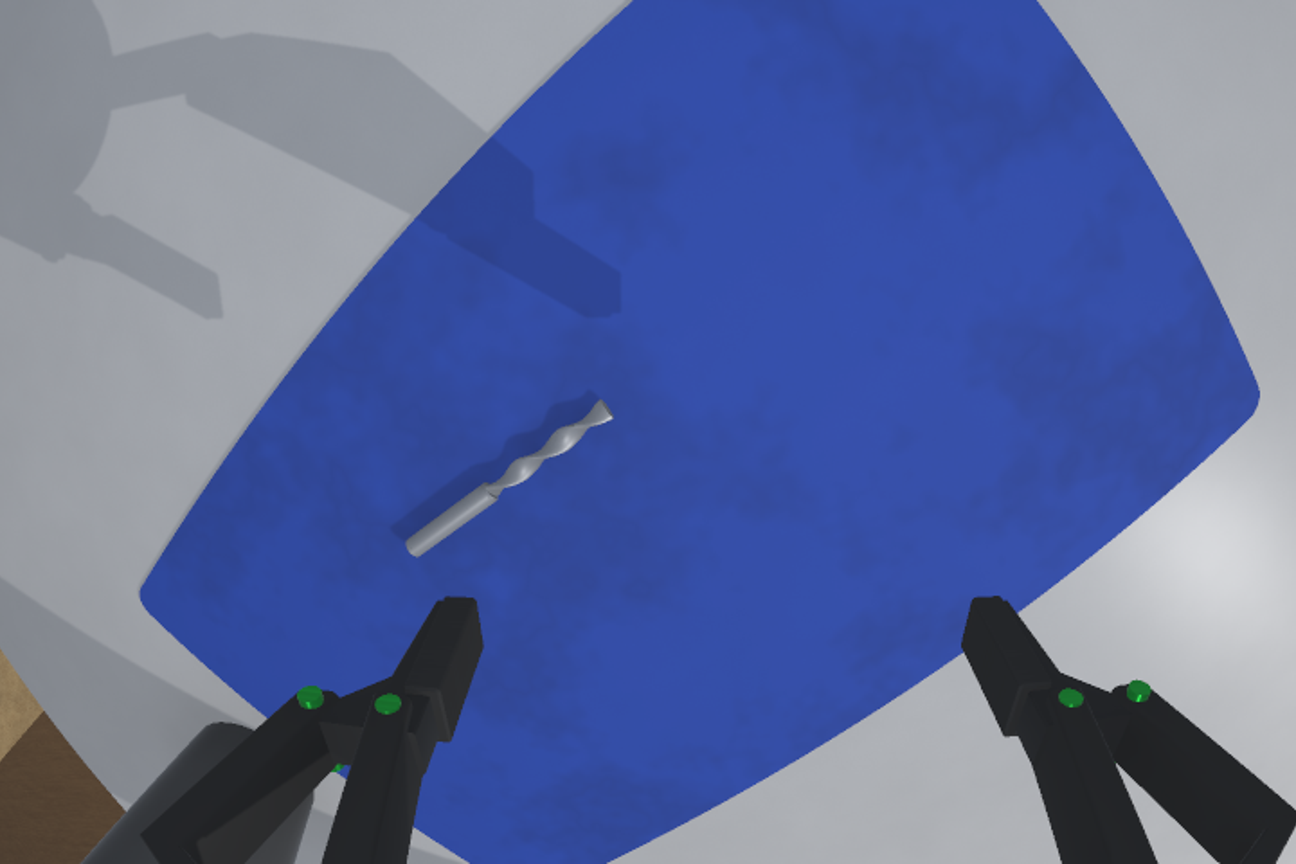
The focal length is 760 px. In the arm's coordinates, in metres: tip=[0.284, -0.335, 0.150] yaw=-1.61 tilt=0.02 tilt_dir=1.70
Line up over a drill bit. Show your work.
Drill bit: at (508, 479)
Where the gripper would land: (718, 469)
Gap right in the image ≈ -0.061 m
Gap up in the image ≈ -0.001 m
Image right, in the arm's axes = (cos(yaw), sin(yaw)) = (cos(-1.61), sin(-1.61)) = (-0.039, -0.999)
Image up, in the arm's axes = (-sin(yaw), cos(yaw)) = (0.999, -0.039)
Move = gap right · image right + gap up · image up = -0.061 · (-0.039, -0.999) + (-0.001) · (0.999, -0.039) = (0.001, 0.061) m
New position = tip + move = (0.284, -0.335) + (0.001, 0.061) = (0.285, -0.274) m
Distance to move = √(0.001² + 0.061²) = 0.061 m
Lined up already (within 0.02 m)? 0.061 ≥ 0.02, so no
